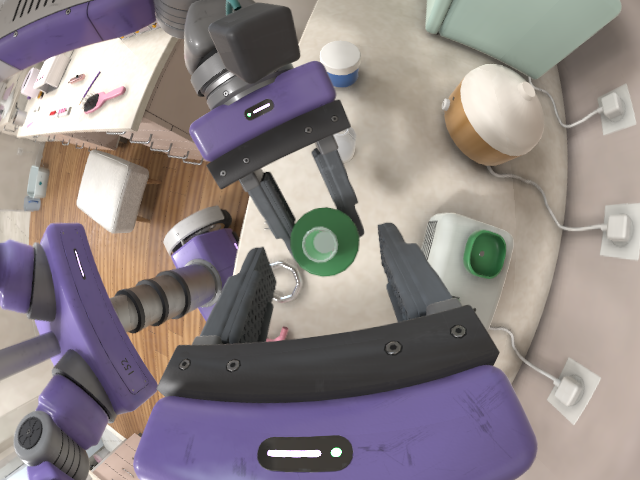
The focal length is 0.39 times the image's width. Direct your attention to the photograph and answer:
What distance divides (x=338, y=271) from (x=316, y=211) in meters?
0.044

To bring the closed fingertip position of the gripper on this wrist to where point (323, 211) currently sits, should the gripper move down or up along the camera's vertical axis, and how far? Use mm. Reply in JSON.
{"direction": "up", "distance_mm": 29}

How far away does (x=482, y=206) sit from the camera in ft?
1.067

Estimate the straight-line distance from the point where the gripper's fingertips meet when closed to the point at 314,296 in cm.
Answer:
21.7

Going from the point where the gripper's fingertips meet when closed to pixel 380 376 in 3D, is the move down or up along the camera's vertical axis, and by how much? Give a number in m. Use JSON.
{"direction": "down", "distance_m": 0.022}

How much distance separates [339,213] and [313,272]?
0.045 metres

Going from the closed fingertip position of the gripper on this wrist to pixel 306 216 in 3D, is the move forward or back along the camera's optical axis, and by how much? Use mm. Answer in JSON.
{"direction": "forward", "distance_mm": 19}

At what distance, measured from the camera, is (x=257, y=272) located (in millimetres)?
125

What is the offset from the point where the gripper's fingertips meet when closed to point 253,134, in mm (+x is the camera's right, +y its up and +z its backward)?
(-43, 74, 13)

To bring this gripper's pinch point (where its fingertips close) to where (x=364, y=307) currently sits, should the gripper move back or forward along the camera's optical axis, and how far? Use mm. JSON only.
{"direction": "forward", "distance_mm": 198}

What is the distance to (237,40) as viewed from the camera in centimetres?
5.6

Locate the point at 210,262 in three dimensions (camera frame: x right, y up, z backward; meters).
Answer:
(-0.424, -0.087, -0.901)

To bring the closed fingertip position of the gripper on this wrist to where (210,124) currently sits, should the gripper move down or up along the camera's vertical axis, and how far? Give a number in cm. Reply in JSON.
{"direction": "up", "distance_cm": 8.0}

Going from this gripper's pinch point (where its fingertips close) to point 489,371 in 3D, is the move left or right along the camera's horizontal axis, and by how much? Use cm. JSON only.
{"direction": "right", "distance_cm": 3.5}

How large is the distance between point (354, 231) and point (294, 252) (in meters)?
0.044

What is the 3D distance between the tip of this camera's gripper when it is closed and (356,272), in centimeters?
20.6

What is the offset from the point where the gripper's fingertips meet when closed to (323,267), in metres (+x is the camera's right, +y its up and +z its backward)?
(0.000, -0.010, -0.019)

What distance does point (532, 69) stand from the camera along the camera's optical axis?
0.263m

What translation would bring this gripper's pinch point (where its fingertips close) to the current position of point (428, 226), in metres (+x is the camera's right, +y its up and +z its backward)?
(0.144, 0.028, -0.161)

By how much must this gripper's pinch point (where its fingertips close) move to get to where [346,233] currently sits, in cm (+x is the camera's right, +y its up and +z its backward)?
(1.6, 1.4, -1.7)
